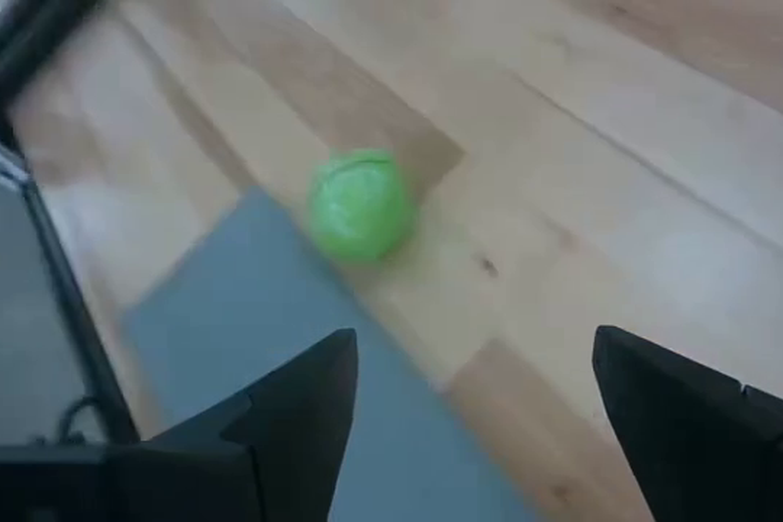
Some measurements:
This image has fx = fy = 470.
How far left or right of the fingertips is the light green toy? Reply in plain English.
0.041 m left, more or less.
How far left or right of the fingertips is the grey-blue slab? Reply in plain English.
0.102 m left, more or less.
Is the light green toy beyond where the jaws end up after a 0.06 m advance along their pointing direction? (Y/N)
Y
